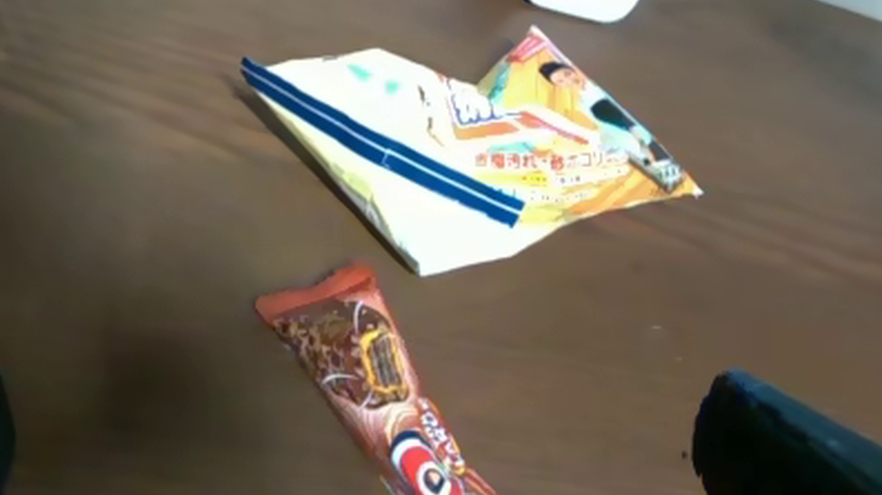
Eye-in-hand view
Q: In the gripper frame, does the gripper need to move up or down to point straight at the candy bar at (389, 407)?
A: Down
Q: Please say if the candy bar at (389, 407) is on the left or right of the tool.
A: Right
